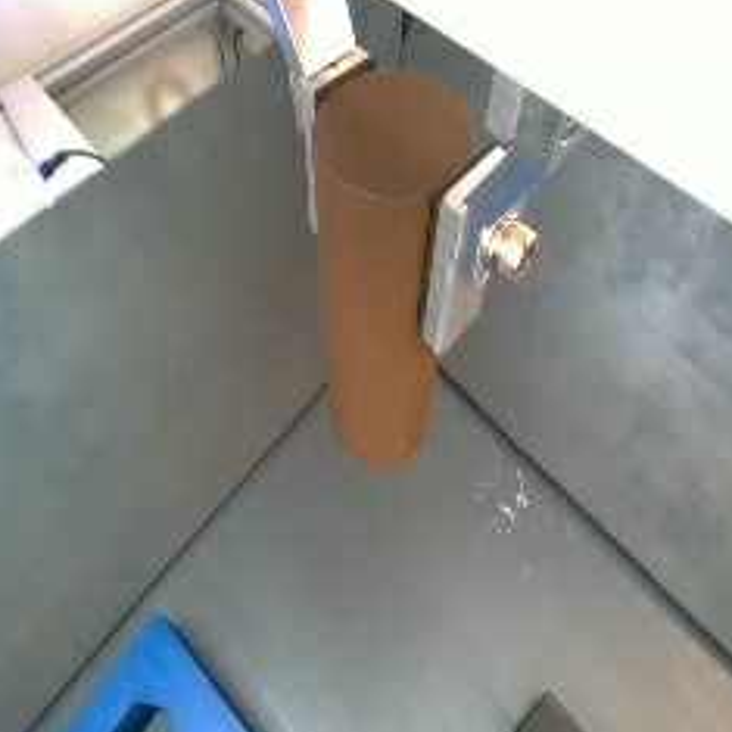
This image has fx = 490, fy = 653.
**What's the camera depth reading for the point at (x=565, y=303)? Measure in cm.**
40.7 cm

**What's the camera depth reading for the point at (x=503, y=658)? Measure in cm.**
37.0 cm

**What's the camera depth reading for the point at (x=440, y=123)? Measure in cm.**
12.6 cm

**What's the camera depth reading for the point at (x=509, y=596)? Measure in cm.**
38.9 cm

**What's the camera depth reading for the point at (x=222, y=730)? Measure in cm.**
30.0 cm

